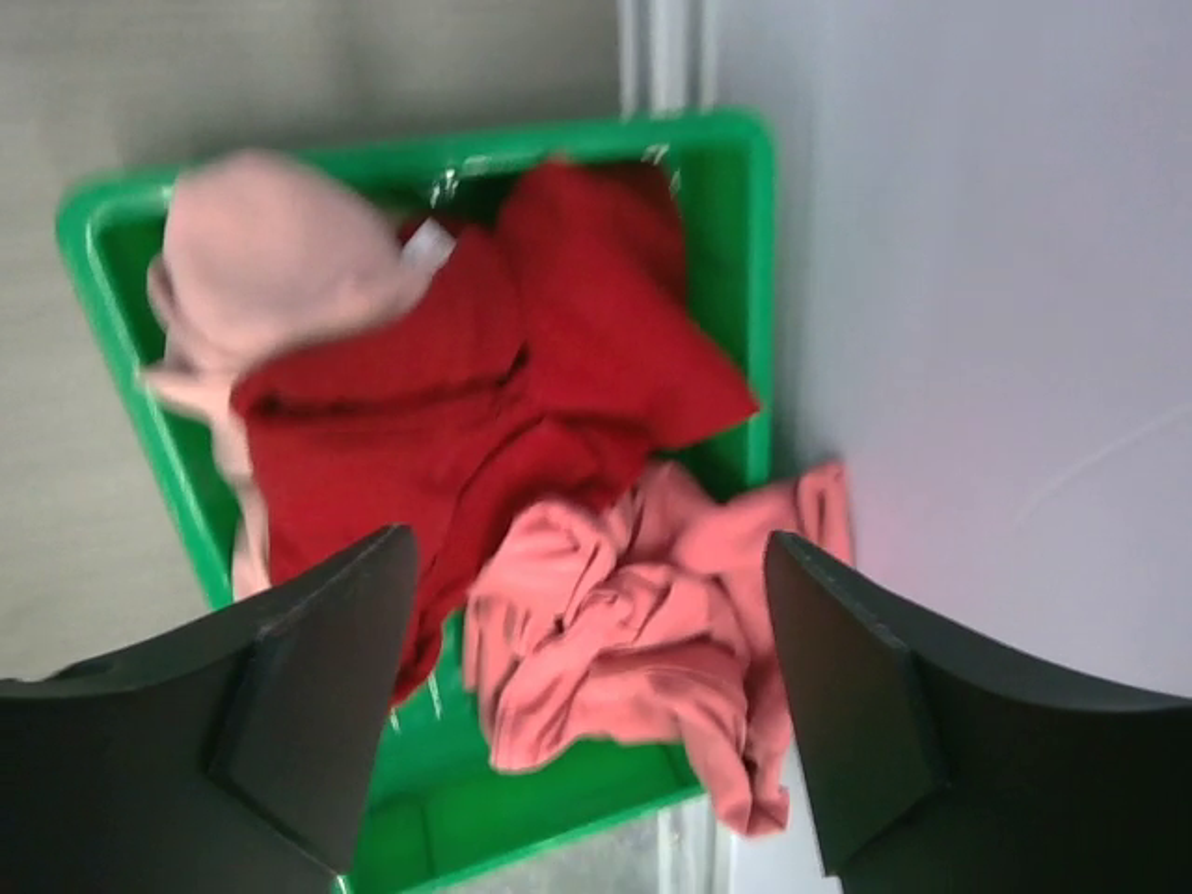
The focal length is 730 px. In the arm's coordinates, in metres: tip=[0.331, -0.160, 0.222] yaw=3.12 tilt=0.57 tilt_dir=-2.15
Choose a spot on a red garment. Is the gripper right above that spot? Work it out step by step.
Red garment: at (548, 364)
Going straight down, the gripper lands at: (491, 387)
Gap right in the image ≈ 0.030 m
Gap up in the image ≈ -0.006 m, ignoring height (the point only appears above the landing spot because of the viewpoint)
Image right, in the arm's axes = (cos(yaw), sin(yaw)) = (cos(3.12), sin(3.12)) = (-1.000, 0.022)
Image up, in the arm's axes = (-sin(yaw), cos(yaw)) = (-0.022, -1.000)
Move = gap right × image right + gap up × image up = 0.030 × (-1.000, 0.022) + (-0.006) × (-0.022, -1.000) = (-0.030, 0.007) m
New position = tip + move = (0.331, -0.160) + (-0.030, 0.007) = (0.301, -0.153) m
Distance to move = √((-0.030)² + 0.007²) = 0.031 m
Lined up (within 0.02 m)? 0.031 ≥ 0.02, so no
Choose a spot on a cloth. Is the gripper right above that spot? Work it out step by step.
Cloth: at (619, 624)
Going straight down, the gripper lands at: (491, 387)
Gap right in the image ≈ 0.063 m
Gap up in the image ≈ -0.138 m
Image right, in the arm's axes = (cos(yaw), sin(yaw)) = (cos(3.12), sin(3.12)) = (-1.000, 0.022)
Image up, in the arm's axes = (-sin(yaw), cos(yaw)) = (-0.022, -1.000)
Move = gap right × image right + gap up × image up = 0.063 × (-1.000, 0.022) + (-0.138) × (-0.022, -1.000) = (-0.060, 0.139) m
New position = tip + move = (0.331, -0.160) + (-0.060, 0.139) = (0.271, -0.021) m
Distance to move = √((-0.060)² + 0.139²) = 0.151 m
Lined up (within 0.02 m)? 0.151 ≥ 0.02, so no
